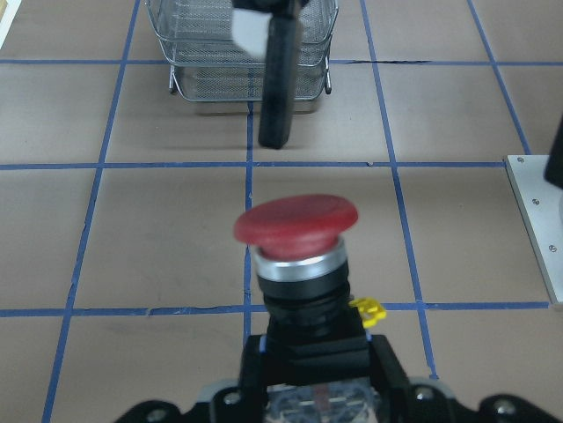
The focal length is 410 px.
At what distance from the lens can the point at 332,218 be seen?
0.114m

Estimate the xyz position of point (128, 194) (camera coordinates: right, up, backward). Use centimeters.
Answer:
(-23.9, 2.9, -62.9)

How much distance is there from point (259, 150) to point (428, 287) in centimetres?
33.8

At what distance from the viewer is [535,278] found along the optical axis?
0.587 meters

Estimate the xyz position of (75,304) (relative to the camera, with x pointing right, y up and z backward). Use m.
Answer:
(-0.280, -0.122, -0.547)

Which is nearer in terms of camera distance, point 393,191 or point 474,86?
point 393,191

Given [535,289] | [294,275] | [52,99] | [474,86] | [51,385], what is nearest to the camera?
[294,275]

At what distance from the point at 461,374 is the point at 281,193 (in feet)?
1.156

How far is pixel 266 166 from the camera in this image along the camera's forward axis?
662mm

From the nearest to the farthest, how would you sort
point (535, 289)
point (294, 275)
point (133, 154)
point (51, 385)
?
point (294, 275)
point (51, 385)
point (535, 289)
point (133, 154)

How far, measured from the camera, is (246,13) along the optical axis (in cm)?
11.4

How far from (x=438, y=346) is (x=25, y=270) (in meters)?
0.573

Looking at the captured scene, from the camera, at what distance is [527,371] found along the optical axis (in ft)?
1.726

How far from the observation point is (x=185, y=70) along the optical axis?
2.418ft

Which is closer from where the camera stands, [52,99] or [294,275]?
[294,275]

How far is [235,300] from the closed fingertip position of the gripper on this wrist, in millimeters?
409

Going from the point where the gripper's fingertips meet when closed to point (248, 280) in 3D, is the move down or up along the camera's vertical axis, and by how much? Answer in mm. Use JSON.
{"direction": "down", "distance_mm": 37}

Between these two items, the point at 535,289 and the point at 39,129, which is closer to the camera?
the point at 535,289

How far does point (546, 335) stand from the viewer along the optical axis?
1.801 ft

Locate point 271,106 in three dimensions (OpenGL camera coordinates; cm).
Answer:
(-0.4, 3.3, -12.4)

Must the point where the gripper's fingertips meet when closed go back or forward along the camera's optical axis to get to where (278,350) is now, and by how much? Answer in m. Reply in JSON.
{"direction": "back", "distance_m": 0.036}

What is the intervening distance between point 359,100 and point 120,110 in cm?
42.1

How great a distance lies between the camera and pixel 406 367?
0.524 m

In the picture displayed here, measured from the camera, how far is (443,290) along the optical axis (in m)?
0.574

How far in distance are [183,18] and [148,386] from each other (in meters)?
0.616

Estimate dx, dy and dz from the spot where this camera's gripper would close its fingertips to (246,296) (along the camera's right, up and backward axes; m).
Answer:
(-0.063, -0.057, -0.399)

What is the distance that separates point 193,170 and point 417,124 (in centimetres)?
39.4
